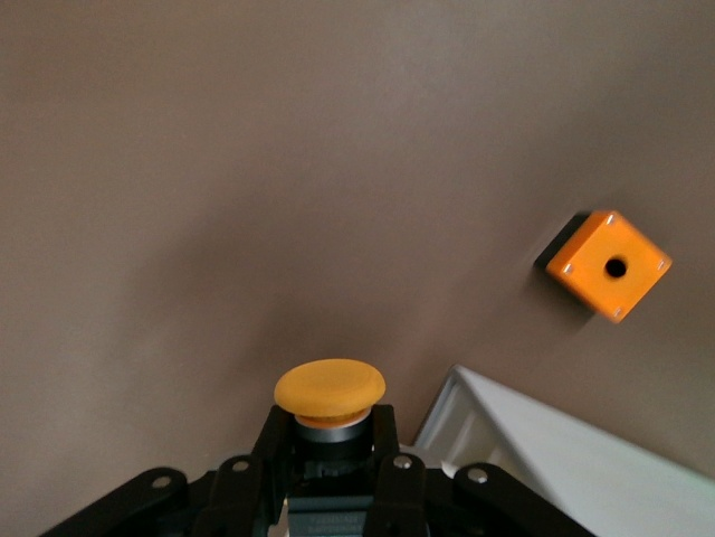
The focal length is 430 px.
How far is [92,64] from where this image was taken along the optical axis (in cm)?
42.4

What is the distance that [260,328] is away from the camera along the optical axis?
0.463 m

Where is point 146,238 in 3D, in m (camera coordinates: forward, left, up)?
(0.449, 0.222, 0.033)

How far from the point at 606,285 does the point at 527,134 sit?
6.54 inches

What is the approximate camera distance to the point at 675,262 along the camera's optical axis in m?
0.456

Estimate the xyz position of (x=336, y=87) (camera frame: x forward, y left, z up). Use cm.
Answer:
(42.8, 2.3, 18.1)

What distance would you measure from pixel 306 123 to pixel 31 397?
1.393 ft

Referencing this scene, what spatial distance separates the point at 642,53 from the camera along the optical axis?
16.68 inches

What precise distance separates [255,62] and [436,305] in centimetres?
30.7

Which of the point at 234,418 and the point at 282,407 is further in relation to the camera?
the point at 234,418

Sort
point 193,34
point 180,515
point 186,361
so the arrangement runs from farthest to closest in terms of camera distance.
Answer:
point 186,361
point 193,34
point 180,515

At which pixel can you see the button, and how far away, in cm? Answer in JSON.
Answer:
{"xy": [330, 389], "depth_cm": 15.3}

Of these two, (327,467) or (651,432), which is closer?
(327,467)

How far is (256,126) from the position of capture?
434mm

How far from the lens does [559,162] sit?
1.439 ft

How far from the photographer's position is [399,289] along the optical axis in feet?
1.501

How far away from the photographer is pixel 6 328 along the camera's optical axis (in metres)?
0.462

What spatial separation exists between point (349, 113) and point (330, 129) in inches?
0.96
